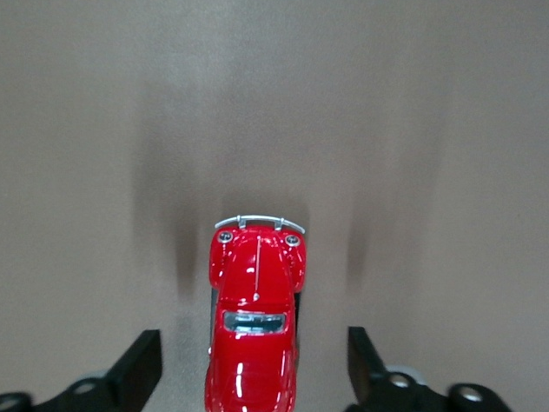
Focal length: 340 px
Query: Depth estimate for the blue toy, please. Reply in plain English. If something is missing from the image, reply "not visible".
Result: not visible
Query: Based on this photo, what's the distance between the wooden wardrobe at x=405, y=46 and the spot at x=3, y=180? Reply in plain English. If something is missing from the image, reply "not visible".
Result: not visible
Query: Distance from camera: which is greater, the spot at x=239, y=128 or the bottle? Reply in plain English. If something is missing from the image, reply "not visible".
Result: not visible
